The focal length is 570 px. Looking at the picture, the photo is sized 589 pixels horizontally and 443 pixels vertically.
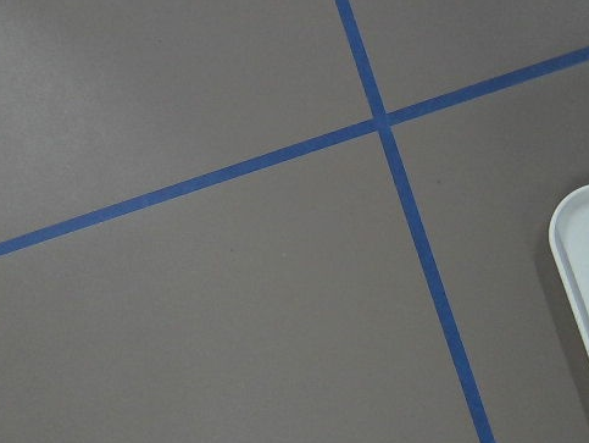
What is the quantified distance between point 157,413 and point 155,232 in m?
0.132

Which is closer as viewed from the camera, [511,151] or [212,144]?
[511,151]

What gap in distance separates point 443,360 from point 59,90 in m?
0.360

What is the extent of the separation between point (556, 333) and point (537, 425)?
62 mm

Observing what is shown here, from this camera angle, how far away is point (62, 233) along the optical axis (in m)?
0.444

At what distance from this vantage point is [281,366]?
403 millimetres

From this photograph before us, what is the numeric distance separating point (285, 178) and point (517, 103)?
175mm

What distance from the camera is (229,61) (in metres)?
0.441

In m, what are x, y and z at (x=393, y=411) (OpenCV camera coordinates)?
(0.068, 0.131, 0.386)

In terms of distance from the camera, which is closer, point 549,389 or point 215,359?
point 549,389

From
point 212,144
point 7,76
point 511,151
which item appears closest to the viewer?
point 511,151

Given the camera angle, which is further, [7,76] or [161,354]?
[7,76]

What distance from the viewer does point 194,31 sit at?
1.473 ft

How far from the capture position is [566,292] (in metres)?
0.377

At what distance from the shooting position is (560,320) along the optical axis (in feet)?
1.231

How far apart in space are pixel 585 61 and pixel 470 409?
257mm

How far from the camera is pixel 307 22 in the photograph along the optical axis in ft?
1.425

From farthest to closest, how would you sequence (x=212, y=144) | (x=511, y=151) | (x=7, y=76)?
(x=7, y=76), (x=212, y=144), (x=511, y=151)

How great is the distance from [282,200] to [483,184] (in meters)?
0.145

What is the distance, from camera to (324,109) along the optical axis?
42.3 centimetres

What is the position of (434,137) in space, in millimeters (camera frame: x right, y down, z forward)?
(101, -61, 407)

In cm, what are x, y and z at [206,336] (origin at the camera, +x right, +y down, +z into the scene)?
(-6.4, 8.4, 41.5)

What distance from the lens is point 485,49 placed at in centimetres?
40.9
